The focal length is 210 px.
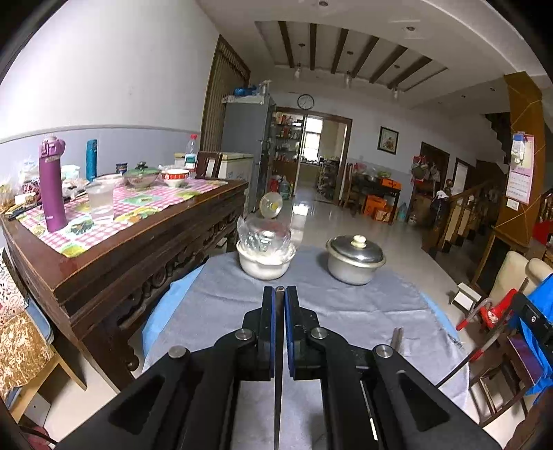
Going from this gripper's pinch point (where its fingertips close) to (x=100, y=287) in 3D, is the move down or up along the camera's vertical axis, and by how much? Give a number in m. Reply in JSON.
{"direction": "down", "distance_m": 0.053}

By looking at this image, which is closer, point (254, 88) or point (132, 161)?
point (132, 161)

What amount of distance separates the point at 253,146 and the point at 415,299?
284.9cm

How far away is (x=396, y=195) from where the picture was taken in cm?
376.6

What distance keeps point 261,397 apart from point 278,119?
16.636ft

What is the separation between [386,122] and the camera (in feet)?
12.733

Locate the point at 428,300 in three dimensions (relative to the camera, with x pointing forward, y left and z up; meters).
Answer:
(0.611, -0.564, -0.234)

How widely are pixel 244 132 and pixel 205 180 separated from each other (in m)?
2.207

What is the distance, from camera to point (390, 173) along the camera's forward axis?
4.209m

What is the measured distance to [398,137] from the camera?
394.6cm

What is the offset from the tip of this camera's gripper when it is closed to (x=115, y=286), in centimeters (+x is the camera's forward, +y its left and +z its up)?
(17.8, 30.3, -5.8)

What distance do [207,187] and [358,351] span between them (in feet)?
2.719

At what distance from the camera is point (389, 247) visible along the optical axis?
271.5 centimetres

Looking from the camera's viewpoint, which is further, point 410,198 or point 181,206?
point 410,198

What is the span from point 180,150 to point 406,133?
4.752 metres

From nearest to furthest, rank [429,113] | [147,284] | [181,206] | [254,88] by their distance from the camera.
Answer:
[147,284] → [181,206] → [254,88] → [429,113]

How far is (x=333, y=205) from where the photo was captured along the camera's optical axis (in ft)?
15.014

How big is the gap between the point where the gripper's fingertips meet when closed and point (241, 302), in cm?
43.2

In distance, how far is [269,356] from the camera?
73 mm

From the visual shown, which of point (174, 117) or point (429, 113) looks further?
point (429, 113)

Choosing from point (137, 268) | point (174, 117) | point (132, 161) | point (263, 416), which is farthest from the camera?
point (174, 117)

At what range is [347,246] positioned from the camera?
675mm

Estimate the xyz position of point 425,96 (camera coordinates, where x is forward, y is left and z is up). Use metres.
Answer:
(2.634, -2.908, 2.729)

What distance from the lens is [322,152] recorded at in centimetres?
470.0

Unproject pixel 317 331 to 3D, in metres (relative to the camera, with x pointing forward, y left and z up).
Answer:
(0.081, -0.017, -0.039)

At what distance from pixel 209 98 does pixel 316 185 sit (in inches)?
137.45

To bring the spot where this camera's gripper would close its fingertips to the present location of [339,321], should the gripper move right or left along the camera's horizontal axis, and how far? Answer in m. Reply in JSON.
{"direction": "right", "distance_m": 0.164}
